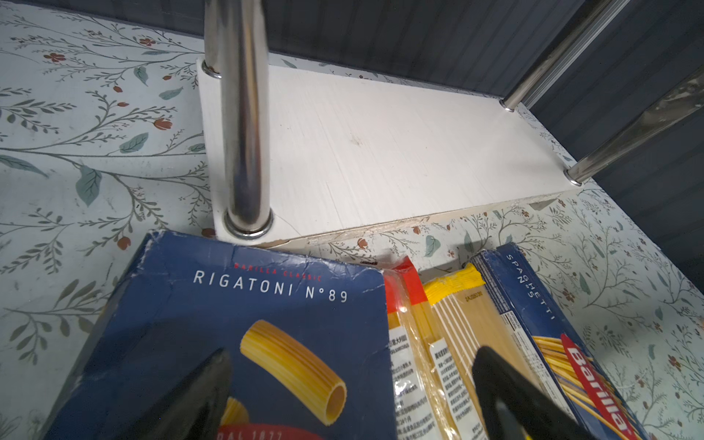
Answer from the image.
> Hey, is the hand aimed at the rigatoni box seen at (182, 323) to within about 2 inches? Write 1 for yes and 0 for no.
0
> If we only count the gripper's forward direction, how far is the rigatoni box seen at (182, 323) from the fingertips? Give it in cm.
2.7
